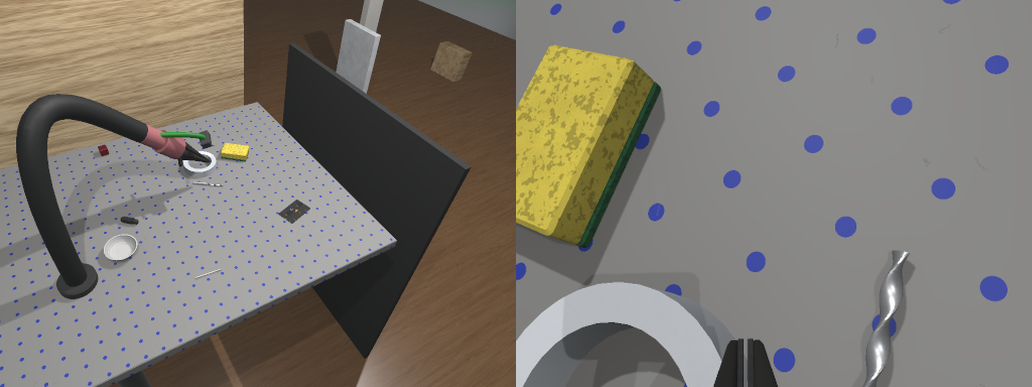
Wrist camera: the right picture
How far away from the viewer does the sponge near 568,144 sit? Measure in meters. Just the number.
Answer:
0.211
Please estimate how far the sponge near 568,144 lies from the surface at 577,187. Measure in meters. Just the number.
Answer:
0.021
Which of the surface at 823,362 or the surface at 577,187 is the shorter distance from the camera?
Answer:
surface at 823,362
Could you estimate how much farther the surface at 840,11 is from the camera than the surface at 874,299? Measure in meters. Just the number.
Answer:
0.043
